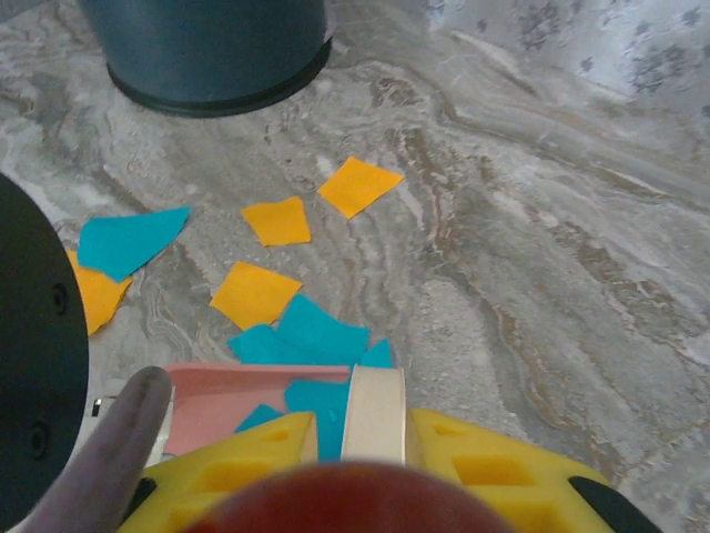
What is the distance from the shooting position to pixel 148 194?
357 mm

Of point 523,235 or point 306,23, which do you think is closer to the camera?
point 523,235

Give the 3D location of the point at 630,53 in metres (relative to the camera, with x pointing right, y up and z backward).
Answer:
(0.256, 0.199, -0.400)

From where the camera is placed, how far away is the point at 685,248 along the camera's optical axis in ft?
1.087

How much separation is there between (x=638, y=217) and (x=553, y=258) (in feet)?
0.292

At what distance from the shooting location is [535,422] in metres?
0.264

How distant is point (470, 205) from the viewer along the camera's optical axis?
352mm

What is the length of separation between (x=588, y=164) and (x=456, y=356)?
22.2cm

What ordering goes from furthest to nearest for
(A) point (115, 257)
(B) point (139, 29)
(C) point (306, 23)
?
(C) point (306, 23)
(B) point (139, 29)
(A) point (115, 257)

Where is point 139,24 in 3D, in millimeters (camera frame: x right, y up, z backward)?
(-173, 193, -341)

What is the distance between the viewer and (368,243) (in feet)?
1.091

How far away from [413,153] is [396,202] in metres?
0.059

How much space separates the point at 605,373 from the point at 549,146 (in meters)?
0.209

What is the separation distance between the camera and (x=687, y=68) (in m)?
0.383

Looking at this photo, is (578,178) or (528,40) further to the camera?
(528,40)

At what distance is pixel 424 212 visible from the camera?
348 mm

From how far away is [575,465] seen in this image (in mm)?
66
